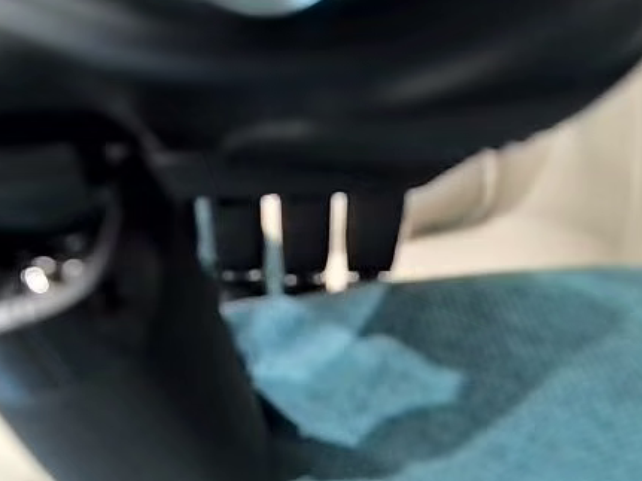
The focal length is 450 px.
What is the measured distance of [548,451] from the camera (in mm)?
105

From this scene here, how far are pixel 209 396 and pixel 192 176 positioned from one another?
0.156ft

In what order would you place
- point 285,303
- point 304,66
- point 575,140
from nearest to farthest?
point 304,66 → point 285,303 → point 575,140

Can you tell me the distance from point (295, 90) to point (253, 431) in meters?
0.083

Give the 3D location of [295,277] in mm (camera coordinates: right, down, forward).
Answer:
(-10, 14, 171)

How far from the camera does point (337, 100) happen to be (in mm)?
63

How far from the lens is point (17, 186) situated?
0.215 feet

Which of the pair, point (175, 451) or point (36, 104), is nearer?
point (36, 104)

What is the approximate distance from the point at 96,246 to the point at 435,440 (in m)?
0.101

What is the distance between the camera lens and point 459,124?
0.068 m

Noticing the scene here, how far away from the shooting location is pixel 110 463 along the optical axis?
0.083 metres

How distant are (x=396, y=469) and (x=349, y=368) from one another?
3.0 centimetres

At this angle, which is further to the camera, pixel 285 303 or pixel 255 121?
pixel 285 303

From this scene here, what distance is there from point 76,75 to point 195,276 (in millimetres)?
41

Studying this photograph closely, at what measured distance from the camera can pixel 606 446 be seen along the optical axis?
0.105 meters

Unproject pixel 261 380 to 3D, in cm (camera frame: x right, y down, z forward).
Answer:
(-1.8, 4.1, 12.8)

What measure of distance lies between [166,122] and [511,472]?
0.103 metres

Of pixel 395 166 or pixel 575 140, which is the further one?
pixel 575 140

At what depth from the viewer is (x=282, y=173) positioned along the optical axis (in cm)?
7.7

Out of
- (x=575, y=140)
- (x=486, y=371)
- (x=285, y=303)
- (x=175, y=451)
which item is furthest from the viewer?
(x=575, y=140)

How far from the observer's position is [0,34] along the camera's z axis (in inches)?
2.02

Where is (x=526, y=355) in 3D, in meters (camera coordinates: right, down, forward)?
(0.047, 0.027, 0.105)

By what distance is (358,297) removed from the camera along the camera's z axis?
140mm
